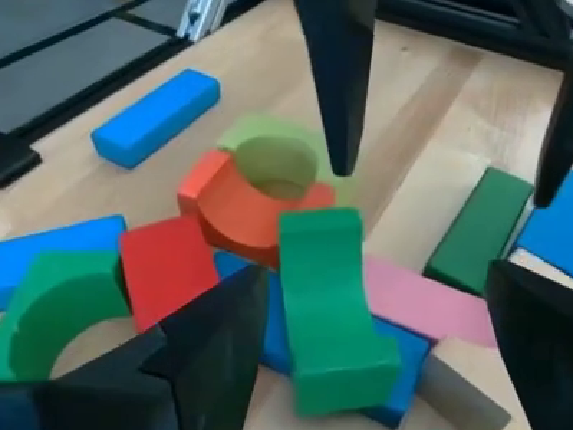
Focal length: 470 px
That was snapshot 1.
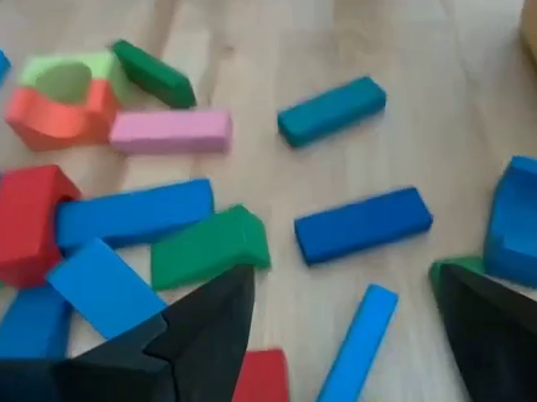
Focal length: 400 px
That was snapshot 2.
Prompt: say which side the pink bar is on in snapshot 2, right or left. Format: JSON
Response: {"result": "left"}

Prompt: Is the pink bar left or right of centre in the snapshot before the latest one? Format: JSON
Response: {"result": "right"}

